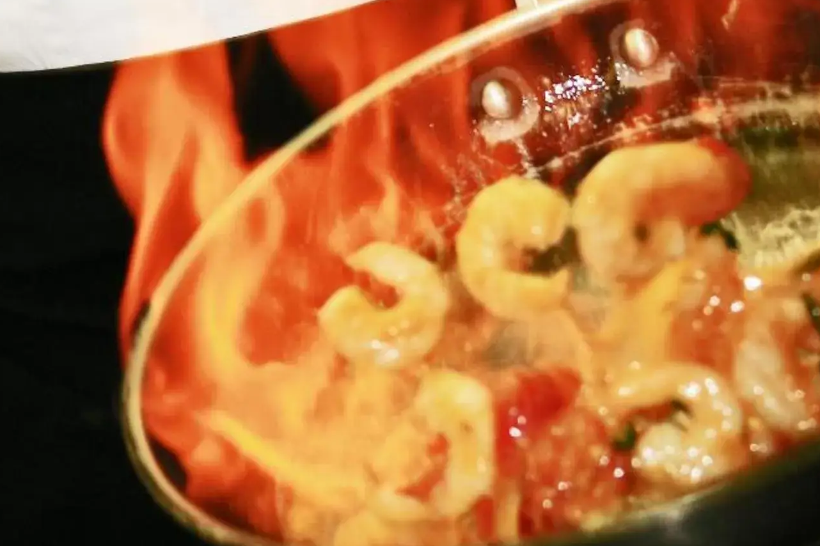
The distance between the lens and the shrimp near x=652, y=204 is 0.819 m.
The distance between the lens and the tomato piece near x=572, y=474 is 0.745 m.
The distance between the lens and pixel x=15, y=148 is 1.191 m.
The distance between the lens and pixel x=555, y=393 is 0.768 m.
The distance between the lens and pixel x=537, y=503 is 0.745 m.
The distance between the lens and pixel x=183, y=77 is 1.155 m.
